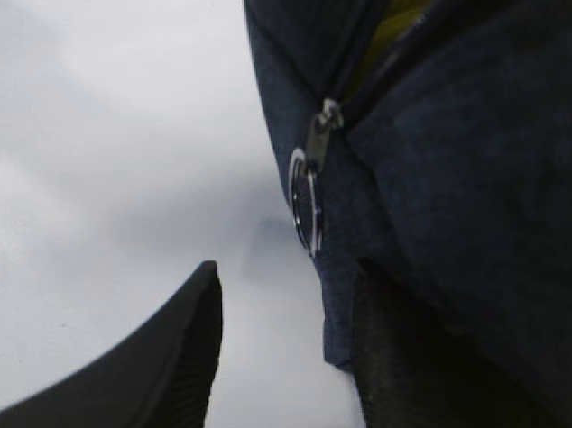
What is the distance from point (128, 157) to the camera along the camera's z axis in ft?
0.756

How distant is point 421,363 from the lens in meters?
0.073

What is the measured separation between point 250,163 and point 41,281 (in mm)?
108

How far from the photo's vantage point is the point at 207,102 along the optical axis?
0.247 m

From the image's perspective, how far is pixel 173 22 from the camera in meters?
0.284

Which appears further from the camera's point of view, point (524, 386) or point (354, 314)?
point (354, 314)

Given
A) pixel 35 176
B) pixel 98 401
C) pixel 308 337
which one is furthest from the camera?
pixel 35 176

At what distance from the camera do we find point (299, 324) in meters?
0.182

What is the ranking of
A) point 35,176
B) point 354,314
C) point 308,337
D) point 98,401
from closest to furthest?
1. point 98,401
2. point 354,314
3. point 308,337
4. point 35,176

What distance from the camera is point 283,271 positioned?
194 millimetres

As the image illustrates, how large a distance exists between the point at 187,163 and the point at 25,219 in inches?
3.16

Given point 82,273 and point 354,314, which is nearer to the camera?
point 354,314

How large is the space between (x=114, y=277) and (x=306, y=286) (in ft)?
0.277

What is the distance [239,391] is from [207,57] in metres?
0.190

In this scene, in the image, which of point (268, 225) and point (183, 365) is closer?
point (183, 365)

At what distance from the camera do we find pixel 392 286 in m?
0.101

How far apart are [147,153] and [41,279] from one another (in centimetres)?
7.7

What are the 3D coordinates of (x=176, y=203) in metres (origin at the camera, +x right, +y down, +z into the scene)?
(-0.053, -0.005, 0.215)

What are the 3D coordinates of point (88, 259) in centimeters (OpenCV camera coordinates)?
(-8.9, 2.0, 20.2)

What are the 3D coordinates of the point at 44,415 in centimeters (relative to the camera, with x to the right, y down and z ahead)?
(-3.1, 2.6, 5.8)

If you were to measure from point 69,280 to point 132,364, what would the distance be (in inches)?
5.64

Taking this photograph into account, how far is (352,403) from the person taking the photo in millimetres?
166

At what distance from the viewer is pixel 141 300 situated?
191 millimetres
